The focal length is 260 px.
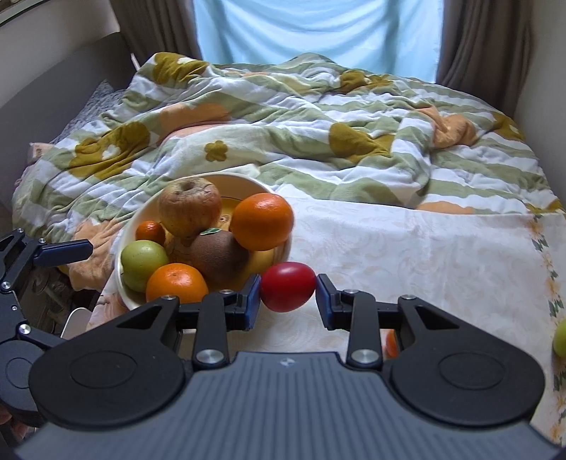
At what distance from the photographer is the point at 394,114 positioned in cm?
73.2

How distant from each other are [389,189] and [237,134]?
0.41 meters

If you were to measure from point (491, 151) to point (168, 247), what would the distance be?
34.69 inches

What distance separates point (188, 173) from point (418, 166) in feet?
1.84

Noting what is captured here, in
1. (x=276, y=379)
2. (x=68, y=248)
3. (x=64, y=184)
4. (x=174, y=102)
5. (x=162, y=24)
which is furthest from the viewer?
(x=162, y=24)

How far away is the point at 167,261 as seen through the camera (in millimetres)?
241

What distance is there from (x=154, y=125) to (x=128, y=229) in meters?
0.63

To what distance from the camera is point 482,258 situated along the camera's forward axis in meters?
0.24

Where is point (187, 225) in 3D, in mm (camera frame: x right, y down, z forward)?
(-97, 8, 248)

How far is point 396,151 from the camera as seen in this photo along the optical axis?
0.55 metres

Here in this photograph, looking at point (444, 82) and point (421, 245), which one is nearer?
point (421, 245)

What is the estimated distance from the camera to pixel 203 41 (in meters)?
1.18

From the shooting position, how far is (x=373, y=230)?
0.922 feet

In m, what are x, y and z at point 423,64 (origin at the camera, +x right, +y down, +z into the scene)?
(0.733, -0.812, 1.085)

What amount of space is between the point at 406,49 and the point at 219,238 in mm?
1380

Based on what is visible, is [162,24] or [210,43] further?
[210,43]

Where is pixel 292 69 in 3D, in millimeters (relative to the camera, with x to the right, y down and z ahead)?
(28, -615, 975)

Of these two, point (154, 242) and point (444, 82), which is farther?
point (444, 82)

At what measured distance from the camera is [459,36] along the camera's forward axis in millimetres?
794

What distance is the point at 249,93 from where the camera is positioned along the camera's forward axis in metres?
0.77

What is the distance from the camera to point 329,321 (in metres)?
0.10

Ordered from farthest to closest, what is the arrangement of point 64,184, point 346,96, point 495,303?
1. point 346,96
2. point 64,184
3. point 495,303

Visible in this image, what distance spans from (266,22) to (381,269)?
137.7cm
